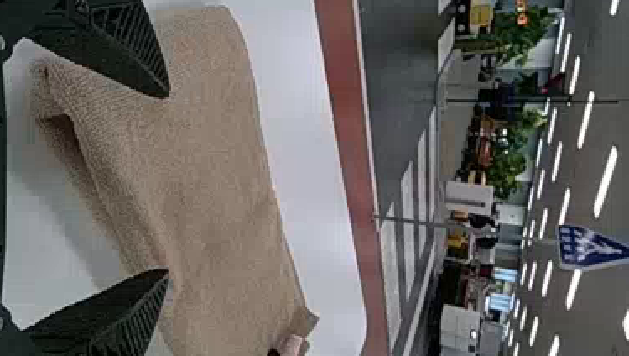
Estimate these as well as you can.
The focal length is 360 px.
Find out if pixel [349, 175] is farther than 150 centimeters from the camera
Yes.
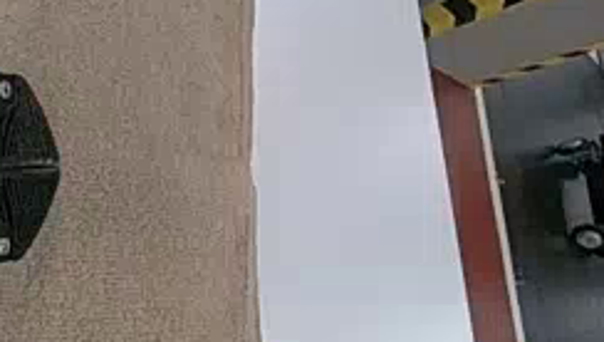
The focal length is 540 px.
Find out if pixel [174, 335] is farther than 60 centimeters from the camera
No.
